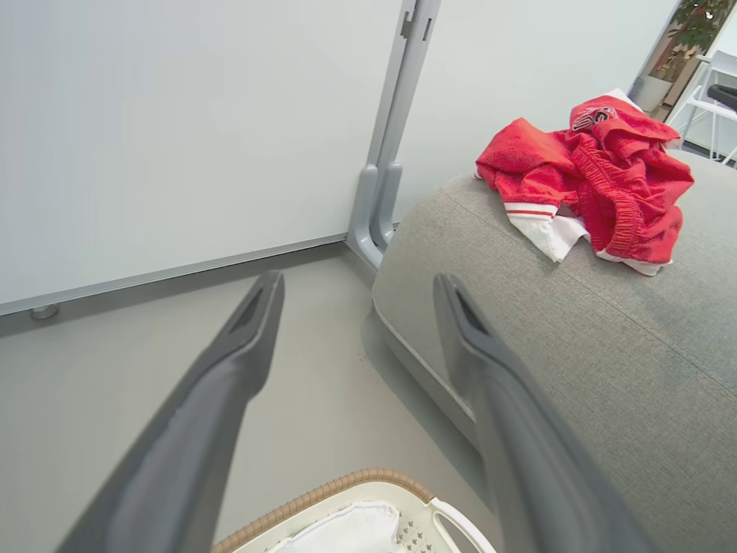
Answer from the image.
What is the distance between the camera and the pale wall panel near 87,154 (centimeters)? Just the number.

48.6

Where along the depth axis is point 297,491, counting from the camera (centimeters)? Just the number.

48.6

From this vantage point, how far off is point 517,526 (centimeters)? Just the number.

6.2

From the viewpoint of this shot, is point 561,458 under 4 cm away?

no

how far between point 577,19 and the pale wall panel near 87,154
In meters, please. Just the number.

1.077

